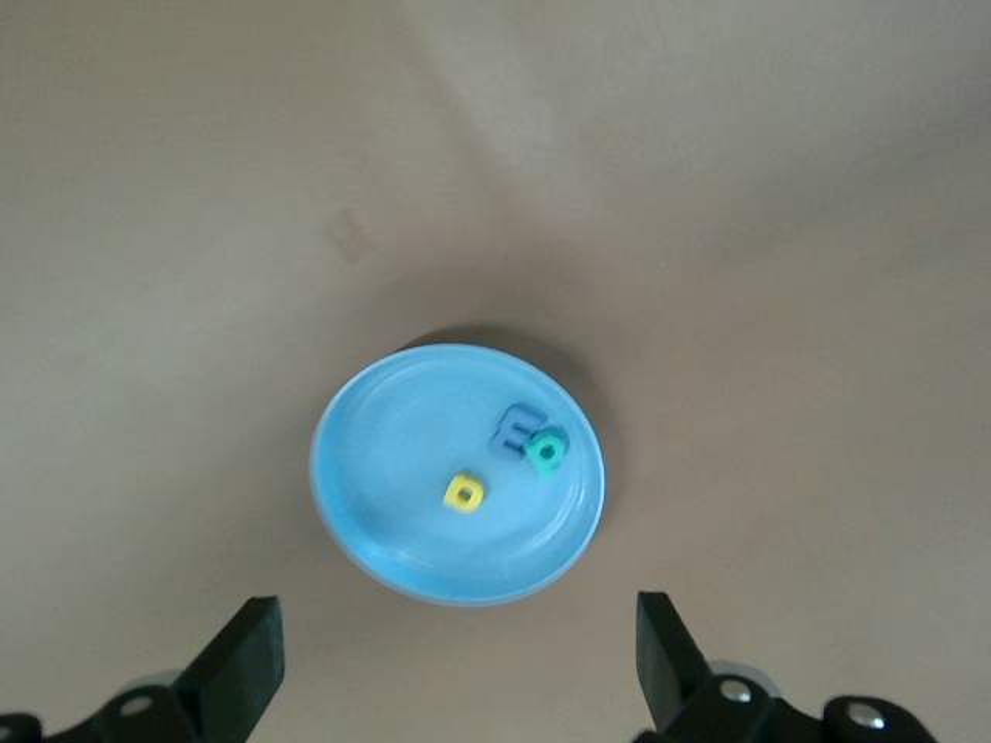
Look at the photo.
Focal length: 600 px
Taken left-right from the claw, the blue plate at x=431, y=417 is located 37 millimeters to the left.
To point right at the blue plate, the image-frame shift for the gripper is up.
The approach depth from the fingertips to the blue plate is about 245 millimeters.
